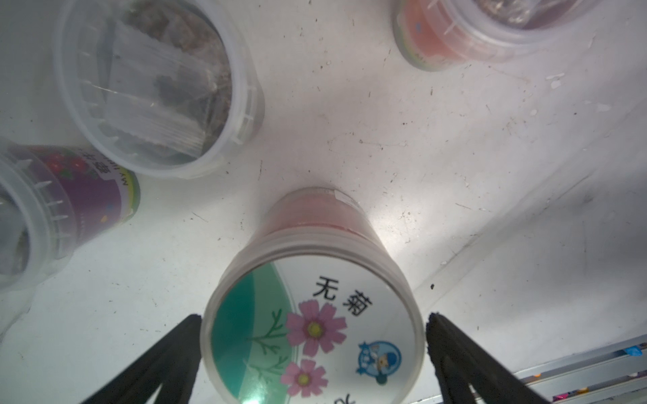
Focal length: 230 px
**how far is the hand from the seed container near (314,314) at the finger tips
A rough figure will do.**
0.02 meters

